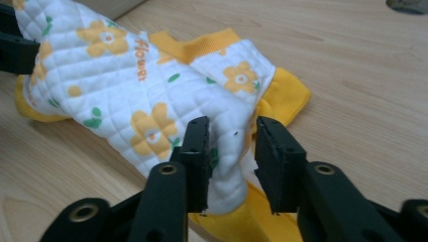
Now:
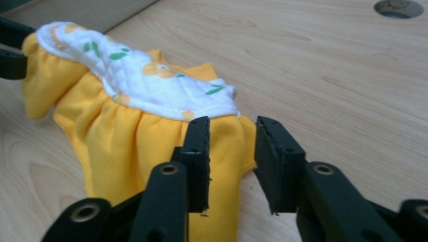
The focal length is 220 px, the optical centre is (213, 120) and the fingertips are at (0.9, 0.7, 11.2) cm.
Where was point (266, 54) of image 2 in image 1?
[276, 57]
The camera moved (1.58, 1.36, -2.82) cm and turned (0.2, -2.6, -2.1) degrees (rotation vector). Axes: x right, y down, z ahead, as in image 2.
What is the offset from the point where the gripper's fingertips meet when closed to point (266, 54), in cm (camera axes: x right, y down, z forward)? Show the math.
Same point in image 1: (276, 57)
Lens distortion: small
Without the rotation = (276, 57) rotated by (-0.2, 2.6, 2.1) degrees = (289, 59)
Parallax in x = 289 - 266 = 23 px
Pixels from centre = 289 - 213 = 76 px
Depth = (focal length * move right - pixels from centre * move ahead) / parallax = (220 * 1.58 - 76 * (-2.82)) / 23 = (347.6 - (-214.32)) / 23 = 561.92 / 23 = 24.4 cm
Right of the camera = (x - centre x) * depth / focal length = (266 - 213) * 24.4 / 220 = 5.9 cm
Down from the camera = (y - centre y) * depth / focal length = (54 - 120) * 24.4 / 220 = -7.3 cm
From the fingertips = (right, down, depth) - fingertips = (5.9, -7.3, 24.4) - (0.9, 0.7, 11.2) = (5.0, -8.0, 13.2) cm
Is that point where the fingertips would close? no
